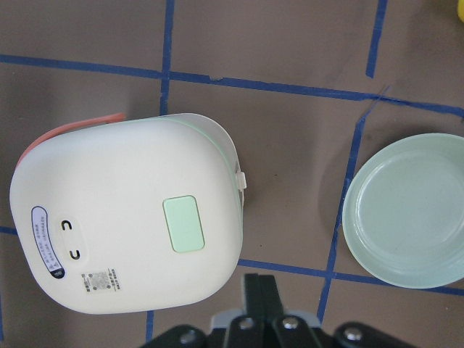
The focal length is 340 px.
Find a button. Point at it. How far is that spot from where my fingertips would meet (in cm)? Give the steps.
Where the fingertips would meet: at (259, 297), depth ≈ 16.0 cm
Button: at (183, 223), depth ≈ 25.7 cm
Ahead = object depth - fingertip depth = 25.7 - 16.0 = 9.7 cm
Right of the fingertips ≈ -5.2 cm
Down from the fingertips ≈ -2.0 cm
Distance = sqrt(ahead^2 + right^2 + down^2) = sqrt(9.7^2 + (-5.2)^2 + (-2.0)^2) = 11.2 cm
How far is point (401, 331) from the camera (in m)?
0.472
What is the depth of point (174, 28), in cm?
40.0
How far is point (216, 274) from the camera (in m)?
0.273
